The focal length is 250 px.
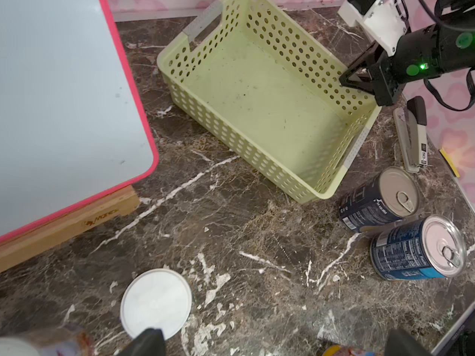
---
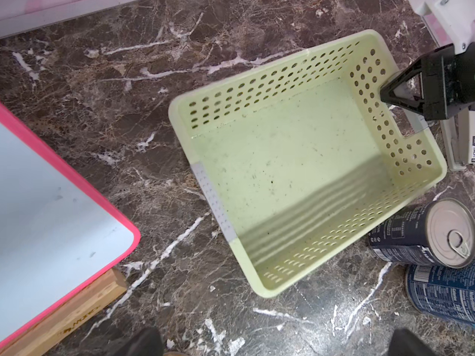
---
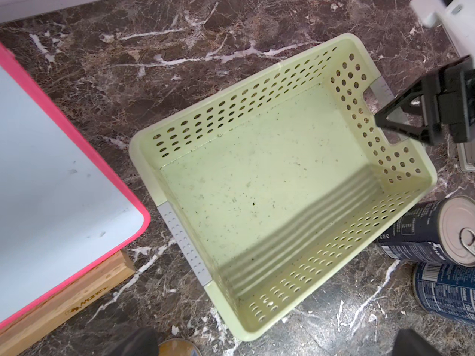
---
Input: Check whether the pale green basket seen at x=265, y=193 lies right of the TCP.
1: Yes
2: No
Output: 2
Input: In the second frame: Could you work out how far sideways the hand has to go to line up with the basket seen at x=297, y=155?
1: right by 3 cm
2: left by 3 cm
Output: 1
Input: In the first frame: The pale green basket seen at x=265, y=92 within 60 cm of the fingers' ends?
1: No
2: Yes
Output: 2
